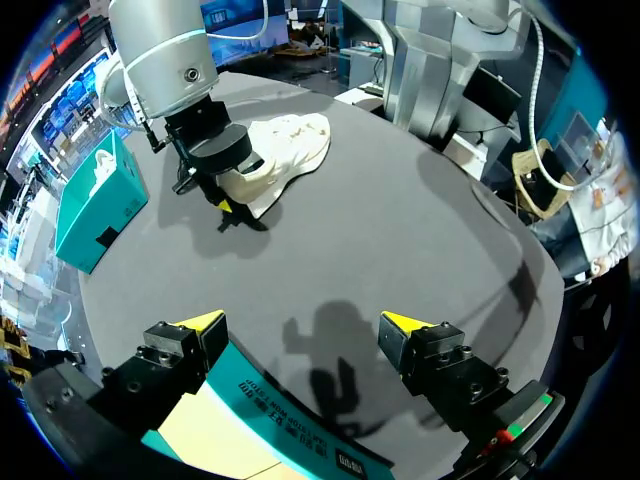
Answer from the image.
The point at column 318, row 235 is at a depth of 14.1 inches.
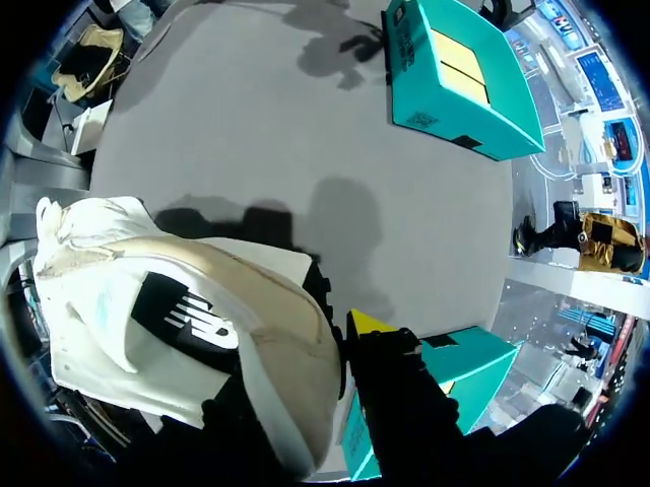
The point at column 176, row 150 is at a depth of 10.6 inches.
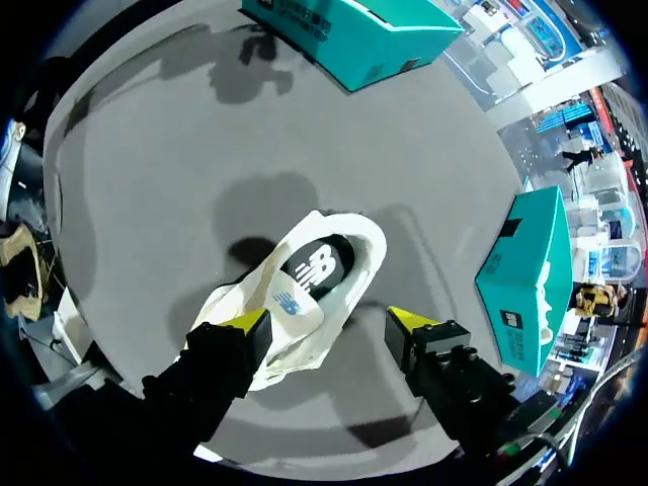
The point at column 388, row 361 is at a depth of 11.1 inches.
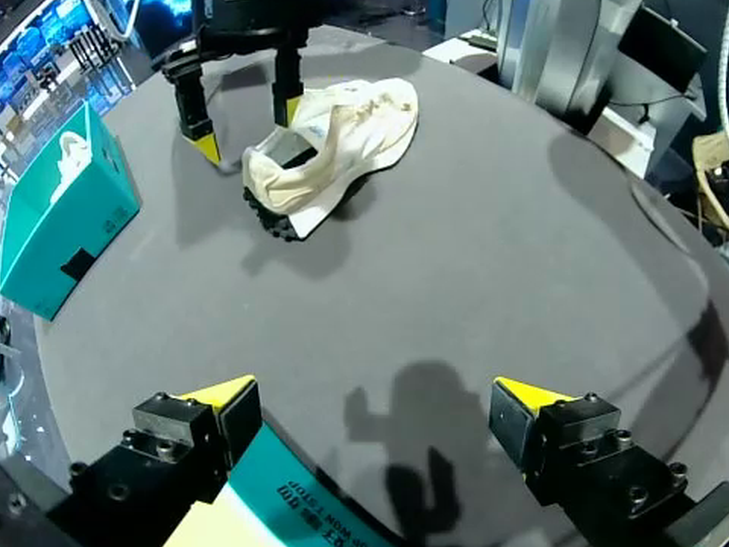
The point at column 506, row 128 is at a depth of 16.8 inches.
